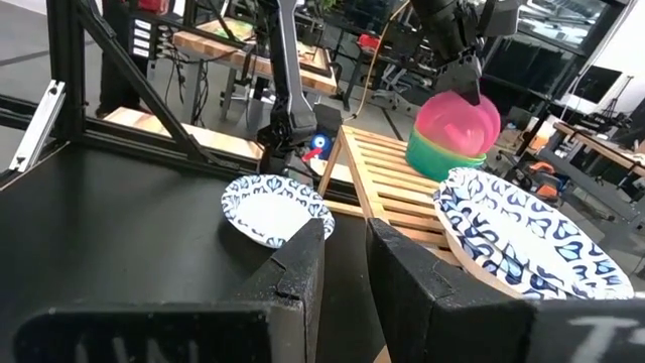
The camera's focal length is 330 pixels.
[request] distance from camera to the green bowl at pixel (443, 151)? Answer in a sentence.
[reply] I'd estimate 46.9 centimetres.
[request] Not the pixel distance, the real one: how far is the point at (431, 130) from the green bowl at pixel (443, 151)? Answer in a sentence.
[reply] I'd say 3.5 centimetres.
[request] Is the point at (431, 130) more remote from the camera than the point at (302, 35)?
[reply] No.
